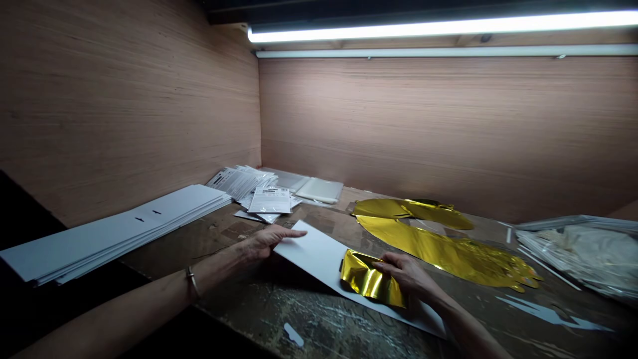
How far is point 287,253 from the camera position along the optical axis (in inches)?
11.35

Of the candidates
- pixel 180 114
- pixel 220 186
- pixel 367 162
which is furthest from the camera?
pixel 367 162

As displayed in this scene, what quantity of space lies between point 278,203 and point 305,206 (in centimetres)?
9.3

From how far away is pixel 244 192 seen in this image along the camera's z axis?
519 mm

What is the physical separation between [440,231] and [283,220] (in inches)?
18.64

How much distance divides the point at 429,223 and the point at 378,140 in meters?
0.405

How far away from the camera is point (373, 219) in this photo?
48.3cm

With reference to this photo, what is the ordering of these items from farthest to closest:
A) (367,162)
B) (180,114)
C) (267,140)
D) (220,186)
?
(267,140), (367,162), (220,186), (180,114)

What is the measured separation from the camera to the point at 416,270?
0.266m

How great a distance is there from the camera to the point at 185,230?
39.1 cm

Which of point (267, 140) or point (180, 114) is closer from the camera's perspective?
point (180, 114)

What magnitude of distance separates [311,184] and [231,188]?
1.027 ft

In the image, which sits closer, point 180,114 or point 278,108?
point 180,114

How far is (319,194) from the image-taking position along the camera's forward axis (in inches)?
23.24

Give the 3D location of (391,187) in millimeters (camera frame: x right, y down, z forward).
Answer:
(327, 44, 641)

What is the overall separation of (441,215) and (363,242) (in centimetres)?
38.1

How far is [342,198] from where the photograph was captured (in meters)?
0.599

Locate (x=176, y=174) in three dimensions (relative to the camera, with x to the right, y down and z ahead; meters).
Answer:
(-0.398, -0.019, 0.456)

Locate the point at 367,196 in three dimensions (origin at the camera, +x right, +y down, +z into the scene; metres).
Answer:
(0.228, 0.092, 0.638)

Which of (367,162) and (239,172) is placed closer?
(239,172)

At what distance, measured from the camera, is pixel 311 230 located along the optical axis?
0.363 m

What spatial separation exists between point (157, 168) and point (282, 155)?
0.441 m

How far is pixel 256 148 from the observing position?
2.404ft
